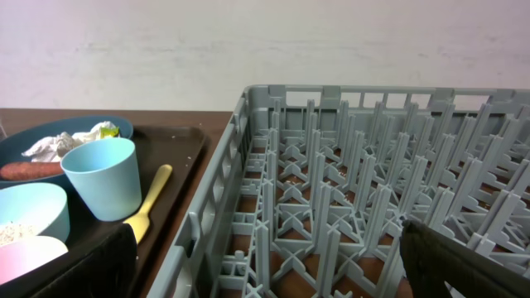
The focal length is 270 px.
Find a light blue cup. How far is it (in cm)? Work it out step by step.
Position in the image: (111, 156)
Edge pixels: (94, 142), (114, 220)
Size in pixels = √((114 - 94)² + (220 - 142)²) = 81 px
Actual size ≈ 10.0 cm
Depth = focal length × actual size / size in pixels = 270 × 10.0 / 81 = 33.3 cm
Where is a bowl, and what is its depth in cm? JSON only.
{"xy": [34, 205], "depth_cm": 31.2}
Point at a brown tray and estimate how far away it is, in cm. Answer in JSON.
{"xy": [168, 145], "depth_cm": 49.1}
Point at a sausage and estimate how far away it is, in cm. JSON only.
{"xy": [22, 170], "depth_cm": 37.1}
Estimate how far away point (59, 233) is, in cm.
28.2
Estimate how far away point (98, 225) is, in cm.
32.3
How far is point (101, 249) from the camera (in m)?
0.077
